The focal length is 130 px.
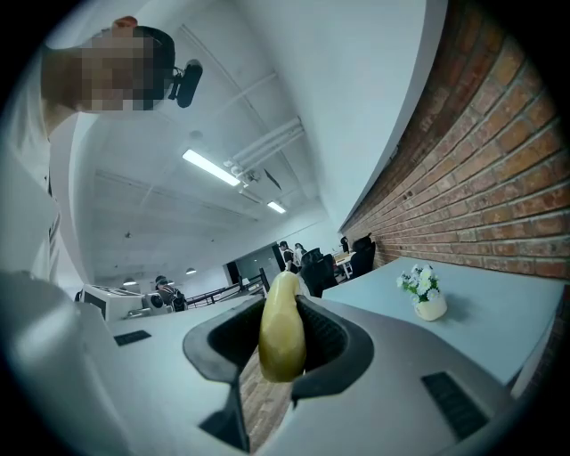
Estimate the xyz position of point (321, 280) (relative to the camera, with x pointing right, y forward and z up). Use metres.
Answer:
(0.446, 1.496, -0.622)

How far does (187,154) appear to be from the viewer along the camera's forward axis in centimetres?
144.3

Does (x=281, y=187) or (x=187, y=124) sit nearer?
(x=187, y=124)

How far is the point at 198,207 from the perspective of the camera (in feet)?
10.95

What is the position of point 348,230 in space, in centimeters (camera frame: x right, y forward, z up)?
(169.9, 328.3, -6.9)

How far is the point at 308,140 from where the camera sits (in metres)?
1.86

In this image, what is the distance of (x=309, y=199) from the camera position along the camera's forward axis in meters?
5.10

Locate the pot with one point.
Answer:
(431,309)

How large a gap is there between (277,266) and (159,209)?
4.33 metres

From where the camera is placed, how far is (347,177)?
1.18 meters

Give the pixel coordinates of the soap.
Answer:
[282, 335]

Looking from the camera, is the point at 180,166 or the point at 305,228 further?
the point at 305,228

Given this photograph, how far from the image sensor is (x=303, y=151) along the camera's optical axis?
2617 millimetres

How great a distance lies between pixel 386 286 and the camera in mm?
668

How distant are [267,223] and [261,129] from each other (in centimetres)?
367.2

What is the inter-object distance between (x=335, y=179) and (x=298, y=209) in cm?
346.1

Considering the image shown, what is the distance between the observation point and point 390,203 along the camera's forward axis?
878mm

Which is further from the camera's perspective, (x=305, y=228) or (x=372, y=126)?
(x=305, y=228)

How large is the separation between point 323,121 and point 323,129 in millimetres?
116
